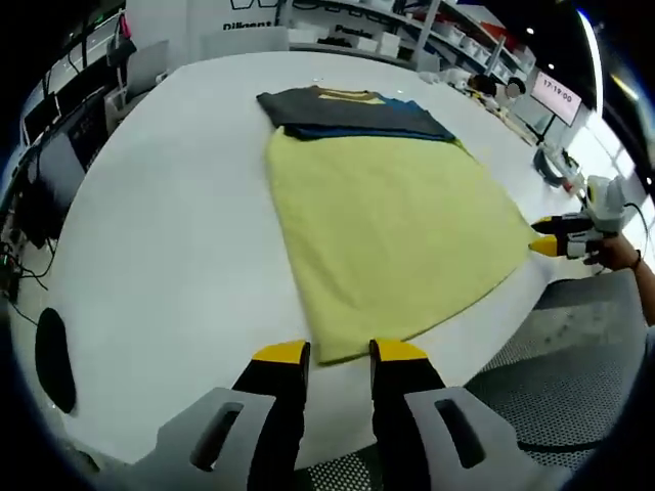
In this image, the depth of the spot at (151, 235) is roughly 0.138 m.
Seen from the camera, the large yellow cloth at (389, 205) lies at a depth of 0.198 m.
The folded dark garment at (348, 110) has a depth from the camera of 0.295 m.
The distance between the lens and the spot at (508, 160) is 0.406 m.
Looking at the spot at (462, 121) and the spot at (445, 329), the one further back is the spot at (462, 121).
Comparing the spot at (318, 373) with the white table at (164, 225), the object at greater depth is the white table at (164, 225).
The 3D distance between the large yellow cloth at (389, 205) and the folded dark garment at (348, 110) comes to 0.201 m.
